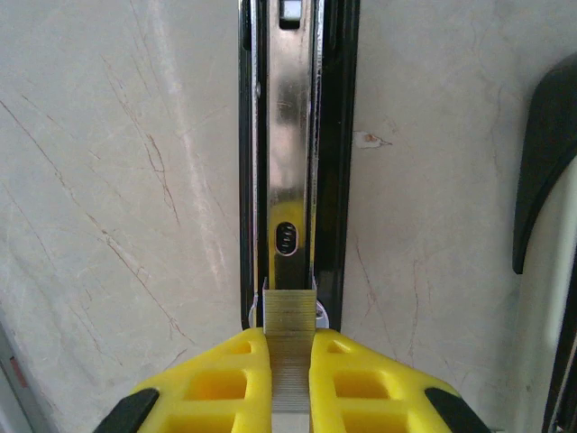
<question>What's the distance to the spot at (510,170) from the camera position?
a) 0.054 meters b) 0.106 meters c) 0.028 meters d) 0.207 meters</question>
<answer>b</answer>
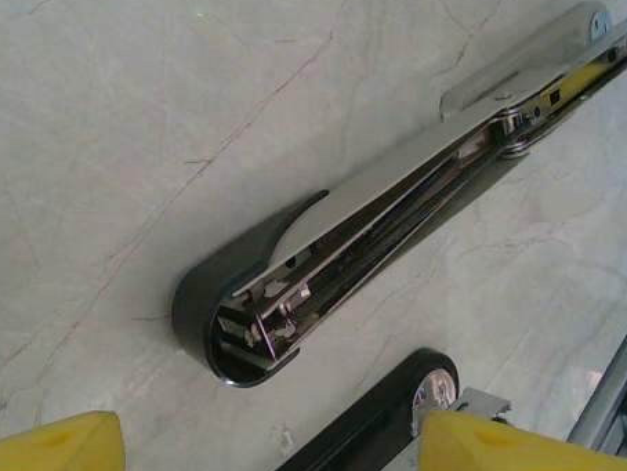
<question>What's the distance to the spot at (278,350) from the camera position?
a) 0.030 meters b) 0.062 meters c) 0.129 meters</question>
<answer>c</answer>
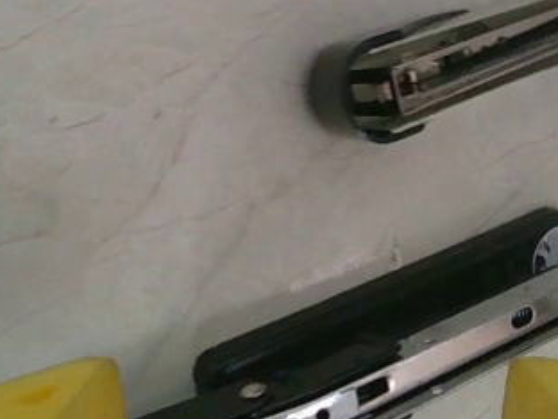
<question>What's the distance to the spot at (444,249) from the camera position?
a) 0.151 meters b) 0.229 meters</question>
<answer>b</answer>
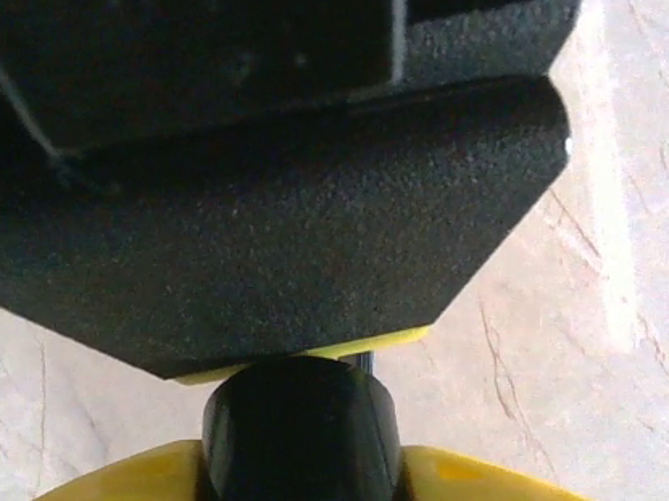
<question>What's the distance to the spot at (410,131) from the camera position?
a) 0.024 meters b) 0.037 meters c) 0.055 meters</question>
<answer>c</answer>
